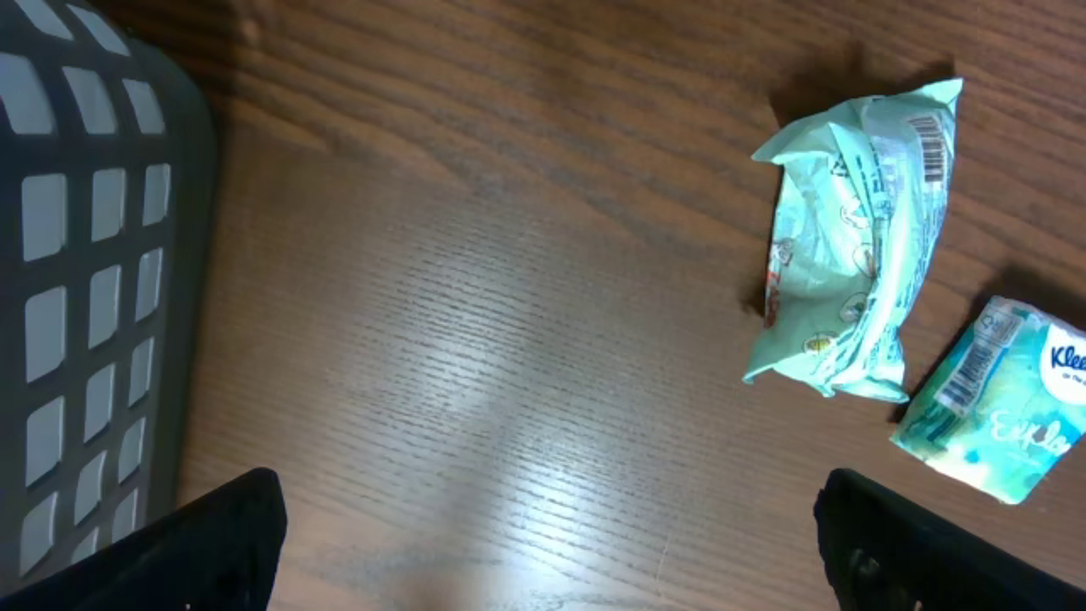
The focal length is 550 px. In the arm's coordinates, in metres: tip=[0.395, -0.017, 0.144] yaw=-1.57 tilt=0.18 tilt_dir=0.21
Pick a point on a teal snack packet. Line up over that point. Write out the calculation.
Teal snack packet: at (866, 155)
Spot straight below the gripper: (558, 288)
Gap right in the picture: about 0.102 m
Gap up in the picture: about 0.059 m
Picture right, in the arm's axes = (cos(yaw), sin(yaw)) = (cos(-1.57), sin(-1.57)) = (0.001, -1.000)
Picture up, in the arm's axes = (-sin(yaw), cos(yaw)) = (1.000, 0.001)
Move = gap right * picture right + gap up * picture up = 0.102 * (0.001, -1.000) + 0.059 * (1.000, 0.001) = (0.059, -0.102) m
New position = tip + move = (0.395, -0.017) + (0.059, -0.102) = (0.454, -0.119) m
Length of the move = sqrt(0.059^2 + (-0.102)^2) = 0.118 m
Lined up before moving (within 0.02 m)? 0.118 >= 0.02, so no
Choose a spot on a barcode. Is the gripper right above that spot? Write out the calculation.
Barcode: at (925, 124)
Spot straight below the gripper: (558, 288)
Gap right in the picture: about 0.128 m
Gap up in the picture: about 0.070 m
Picture right, in the arm's axes = (cos(yaw), sin(yaw)) = (cos(-1.57), sin(-1.57)) = (0.001, -1.000)
Picture up, in the arm's axes = (-sin(yaw), cos(yaw)) = (1.000, 0.001)
Move = gap right * picture right + gap up * picture up = 0.128 * (0.001, -1.000) + 0.070 * (1.000, 0.001) = (0.070, -0.128) m
New position = tip + move = (0.395, -0.017) + (0.070, -0.128) = (0.465, -0.145) m
Length of the move = sqrt(0.070^2 + (-0.128)^2) = 0.146 m
Lined up (within 0.02 m)? 0.146 >= 0.02, so no
